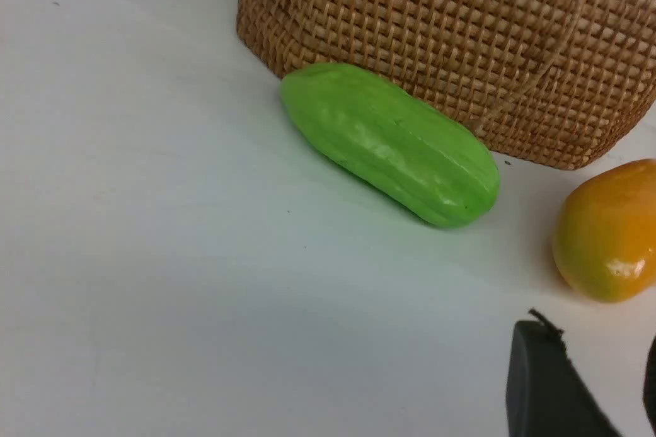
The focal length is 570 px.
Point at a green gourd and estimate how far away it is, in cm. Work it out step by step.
Pixel: (374, 129)
Endpoints: (290, 73), (492, 204)
Span in pixels = √((492 − 290)² + (204 − 73)²) = 241 px
Physical span ≈ 12.3 cm
Depth = focal length × physical span / span in pixels = 570 × 12.3 / 241 = 29.1 cm
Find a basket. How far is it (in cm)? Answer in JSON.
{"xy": [544, 61], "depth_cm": 30.0}
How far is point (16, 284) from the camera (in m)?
0.193
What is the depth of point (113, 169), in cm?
24.1
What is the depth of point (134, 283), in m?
0.211
